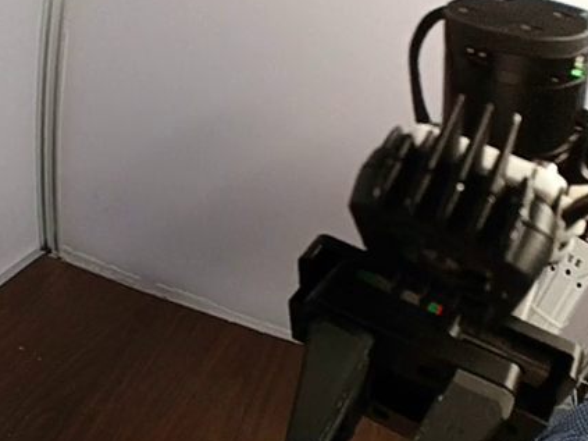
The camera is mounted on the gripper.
Estimate depth: the spot at column 410, row 213. Give it in cm.

7 cm

Quick one: how much further out is the spot at column 188, row 42 than the spot at column 464, row 344 (cm)?

51 cm

Between the spot at column 134, row 352 and the spot at column 549, row 124, which is nearer the lens?

the spot at column 549, row 124

Could you estimate how far the spot at column 312, row 143 is from the camera (cm)?

64 cm

At what distance from the camera does the spot at column 84, row 56 appear (cm)?

68 cm

